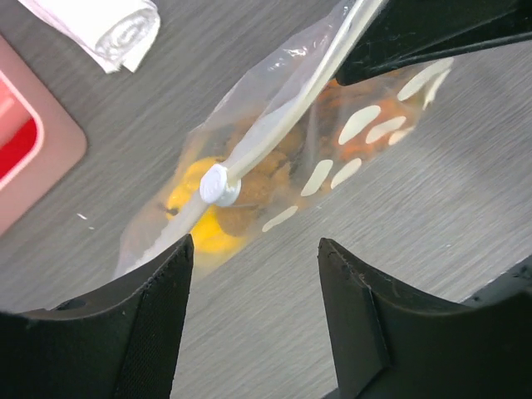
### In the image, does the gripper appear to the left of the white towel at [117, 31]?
no

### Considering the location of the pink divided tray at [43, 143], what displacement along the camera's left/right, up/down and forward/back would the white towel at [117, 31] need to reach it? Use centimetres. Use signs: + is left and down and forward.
5.7, 11.5, -2.3

